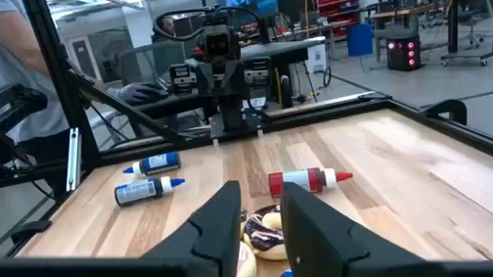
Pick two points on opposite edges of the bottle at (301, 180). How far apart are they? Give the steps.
Physical span: about 12.1 cm
Edges: (269, 184), (351, 176)
Span in the image = sqrt((351 - 269)^2 + (184 - 176)^2) = 82 px
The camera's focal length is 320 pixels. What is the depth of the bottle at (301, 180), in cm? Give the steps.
Distance from the camera = focal length * physical span / span in the image = 320 * 12.1 / 82 = 47.2 cm
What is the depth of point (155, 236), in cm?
45.0
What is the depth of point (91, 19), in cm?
451.5
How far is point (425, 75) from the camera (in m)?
4.277
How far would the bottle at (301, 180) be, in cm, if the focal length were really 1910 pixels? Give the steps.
Distance from the camera = focal length * physical span / span in the image = 1910 * 12.1 / 82 = 281.8 cm
